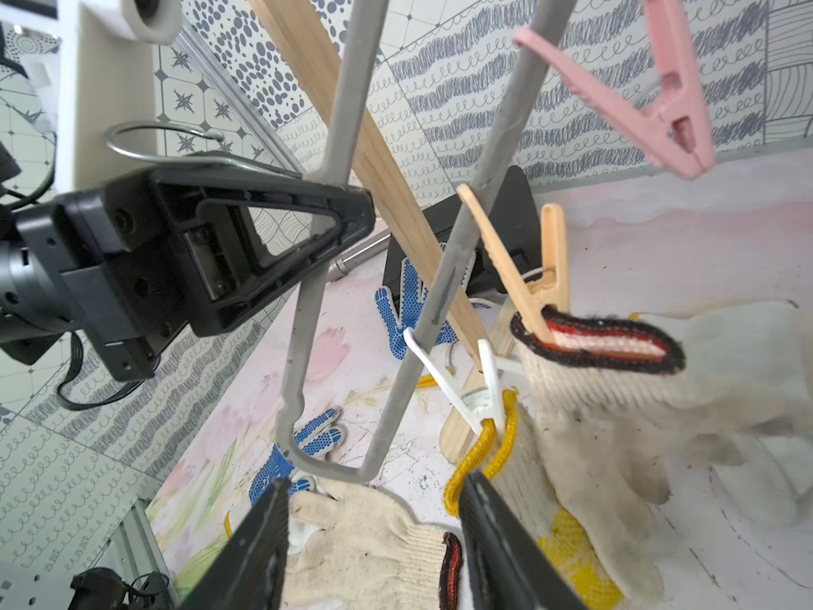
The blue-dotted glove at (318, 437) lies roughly 17 inches from the fingertips.
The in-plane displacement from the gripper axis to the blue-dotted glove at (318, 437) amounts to 3 inches left and 12 inches down.
